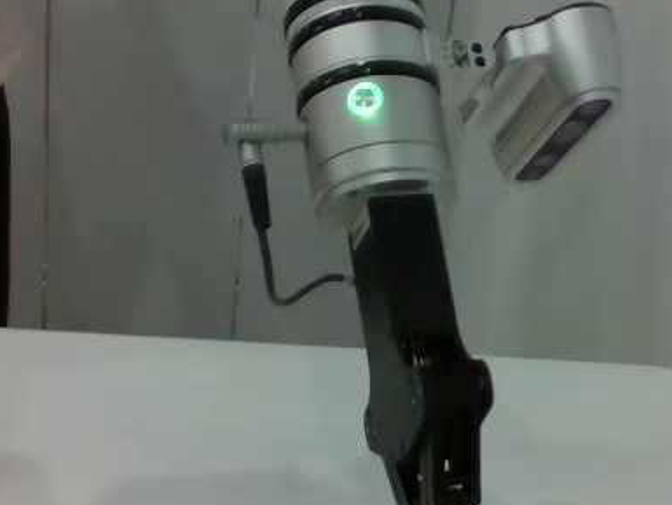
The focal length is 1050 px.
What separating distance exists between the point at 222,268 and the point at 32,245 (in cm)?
30.0

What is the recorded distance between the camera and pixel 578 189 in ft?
3.889

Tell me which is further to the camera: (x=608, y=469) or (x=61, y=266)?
(x=61, y=266)

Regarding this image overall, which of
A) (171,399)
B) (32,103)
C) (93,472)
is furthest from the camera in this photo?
(32,103)

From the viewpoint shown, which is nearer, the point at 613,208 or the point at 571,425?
the point at 571,425

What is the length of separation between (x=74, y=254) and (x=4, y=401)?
3.795 ft

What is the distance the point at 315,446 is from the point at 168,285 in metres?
1.207

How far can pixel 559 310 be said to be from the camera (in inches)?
47.82

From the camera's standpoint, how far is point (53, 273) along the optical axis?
5.826ft

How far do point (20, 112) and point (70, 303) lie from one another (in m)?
0.317

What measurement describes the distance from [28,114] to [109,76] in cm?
13.7

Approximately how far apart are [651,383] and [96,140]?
1.124 meters

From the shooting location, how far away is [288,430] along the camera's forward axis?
650 millimetres

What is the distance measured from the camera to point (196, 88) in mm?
1698

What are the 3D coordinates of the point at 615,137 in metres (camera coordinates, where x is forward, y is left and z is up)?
(1.105, -0.294, 0.122)

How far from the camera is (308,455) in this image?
622mm

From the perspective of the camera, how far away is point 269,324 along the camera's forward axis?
6.072ft

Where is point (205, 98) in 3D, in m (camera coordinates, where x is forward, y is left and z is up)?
(1.705, 0.203, 0.239)

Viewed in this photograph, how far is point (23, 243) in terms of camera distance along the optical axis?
175.7 cm

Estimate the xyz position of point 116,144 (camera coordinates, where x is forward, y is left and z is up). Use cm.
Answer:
(171.7, 34.3, 16.8)

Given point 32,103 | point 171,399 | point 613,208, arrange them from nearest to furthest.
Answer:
1. point 171,399
2. point 613,208
3. point 32,103

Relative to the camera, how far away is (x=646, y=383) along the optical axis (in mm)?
817

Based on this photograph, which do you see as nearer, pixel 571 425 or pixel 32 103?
pixel 571 425
